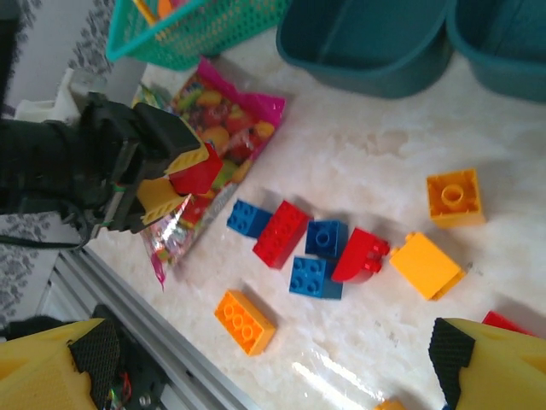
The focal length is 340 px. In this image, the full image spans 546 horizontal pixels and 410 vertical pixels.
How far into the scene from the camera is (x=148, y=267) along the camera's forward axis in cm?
47.9

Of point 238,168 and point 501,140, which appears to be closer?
point 501,140

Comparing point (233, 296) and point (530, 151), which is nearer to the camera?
point (530, 151)

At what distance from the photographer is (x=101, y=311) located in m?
0.514

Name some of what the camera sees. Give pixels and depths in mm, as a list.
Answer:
- red lego (196,173): 303 mm

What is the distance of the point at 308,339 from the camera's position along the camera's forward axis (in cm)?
30.8

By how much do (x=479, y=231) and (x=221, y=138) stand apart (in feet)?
0.883

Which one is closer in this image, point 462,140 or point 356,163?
point 462,140

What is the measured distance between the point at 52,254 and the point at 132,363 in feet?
1.166

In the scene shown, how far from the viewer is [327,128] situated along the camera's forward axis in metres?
0.351

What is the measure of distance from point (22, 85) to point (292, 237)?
542 millimetres

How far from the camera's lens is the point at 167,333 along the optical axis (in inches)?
16.72

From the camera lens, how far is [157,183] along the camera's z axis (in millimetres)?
298

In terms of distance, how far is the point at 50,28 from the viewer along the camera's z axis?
55.7 cm

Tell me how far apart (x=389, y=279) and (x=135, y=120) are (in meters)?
0.229

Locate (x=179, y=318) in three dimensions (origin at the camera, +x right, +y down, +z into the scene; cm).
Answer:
(-11.6, 13.6, 41.6)

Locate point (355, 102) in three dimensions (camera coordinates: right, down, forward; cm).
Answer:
(8.3, -10.6, 33.7)

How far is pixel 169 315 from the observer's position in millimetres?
427
